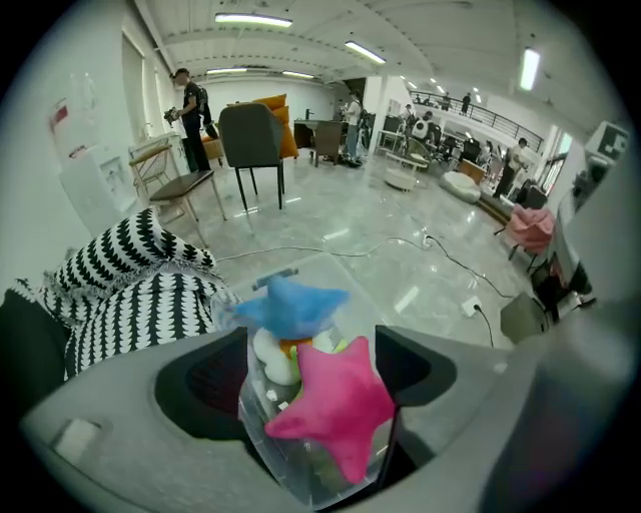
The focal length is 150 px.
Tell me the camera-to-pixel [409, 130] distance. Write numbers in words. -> Two hundred ninety-nine centimetres.
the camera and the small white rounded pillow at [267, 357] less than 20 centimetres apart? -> No.
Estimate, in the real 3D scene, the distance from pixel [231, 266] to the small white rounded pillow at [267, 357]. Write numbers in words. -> Sixty-one centimetres.
